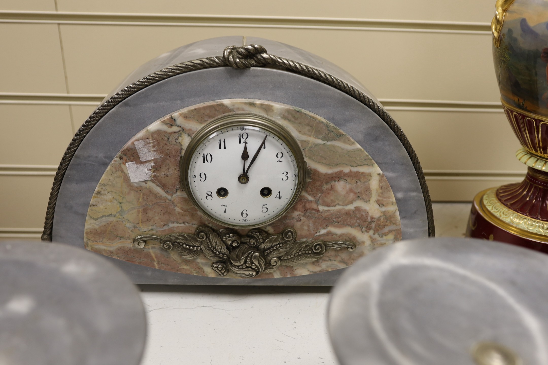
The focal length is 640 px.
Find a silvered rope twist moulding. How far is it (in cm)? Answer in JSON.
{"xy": [233, 60], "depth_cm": 53.3}
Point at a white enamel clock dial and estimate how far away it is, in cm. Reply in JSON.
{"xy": [244, 173], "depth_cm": 54.1}
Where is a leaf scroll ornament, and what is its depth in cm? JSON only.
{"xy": [245, 248], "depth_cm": 57.8}
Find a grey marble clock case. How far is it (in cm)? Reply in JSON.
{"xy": [233, 88], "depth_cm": 54.2}
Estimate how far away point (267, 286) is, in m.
0.614
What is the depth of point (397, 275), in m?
0.408
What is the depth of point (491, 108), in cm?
77.7
